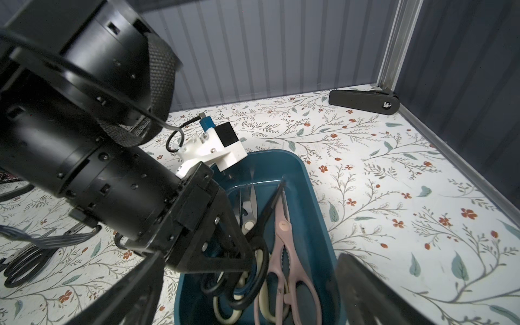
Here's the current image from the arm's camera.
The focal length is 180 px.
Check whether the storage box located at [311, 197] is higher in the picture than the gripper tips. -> yes
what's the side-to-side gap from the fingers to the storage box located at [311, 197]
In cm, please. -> right: 7.7 centimeters
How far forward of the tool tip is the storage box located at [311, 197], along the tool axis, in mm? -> 132 millimeters
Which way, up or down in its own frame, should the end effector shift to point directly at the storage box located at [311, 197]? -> down
